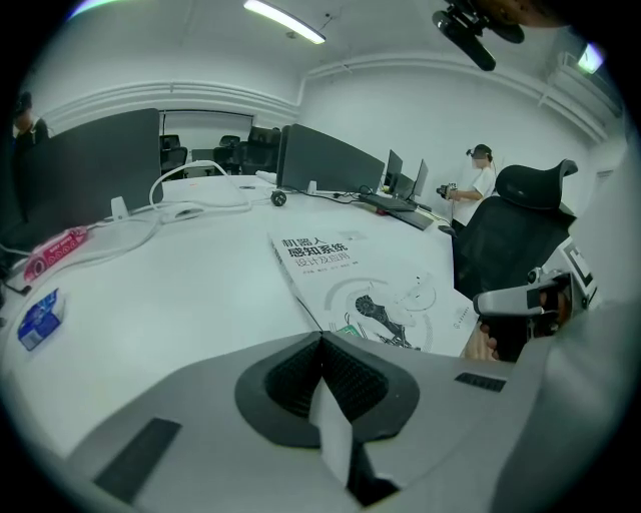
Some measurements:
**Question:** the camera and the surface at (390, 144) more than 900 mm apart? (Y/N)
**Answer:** Y

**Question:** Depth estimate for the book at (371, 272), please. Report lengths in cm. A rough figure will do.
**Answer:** Around 19 cm

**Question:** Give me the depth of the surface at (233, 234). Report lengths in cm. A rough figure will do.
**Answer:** Around 23 cm

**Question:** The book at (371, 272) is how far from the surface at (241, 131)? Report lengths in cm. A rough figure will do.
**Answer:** Around 392 cm

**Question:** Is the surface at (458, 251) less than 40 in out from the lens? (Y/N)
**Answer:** Y

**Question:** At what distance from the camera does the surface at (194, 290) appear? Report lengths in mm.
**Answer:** Around 129 mm

